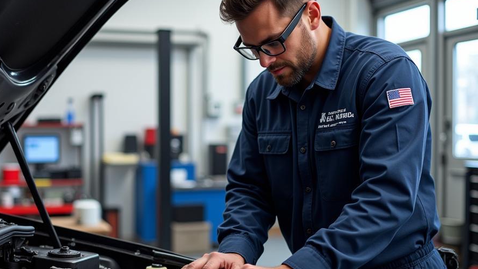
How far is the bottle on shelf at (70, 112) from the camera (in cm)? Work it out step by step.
Opposite edges: (70, 97), (69, 124)
Actual size: about 33.2 cm
Size in pixels = sqrt((70 - 69)^2 + (124 - 97)^2) = 27 px
Focal length: about 510 px
Depth = focal length * actual size / size in pixels = 510 * 33.2 / 27 = 627.1 cm
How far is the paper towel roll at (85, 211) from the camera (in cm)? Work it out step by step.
Opposite edges: (72, 213), (101, 213)
Actual size: about 22.5 cm
Size in pixels = 101 - 72 = 29 px
Depth = focal length * actual size / size in pixels = 510 * 22.5 / 29 = 395.7 cm
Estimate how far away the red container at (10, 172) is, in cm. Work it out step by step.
Opposite edges: (11, 163), (11, 184)
Actual size: about 23.1 cm
Size in pixels = 184 - 163 = 21 px
Depth = focal length * actual size / size in pixels = 510 * 23.1 / 21 = 561.0 cm
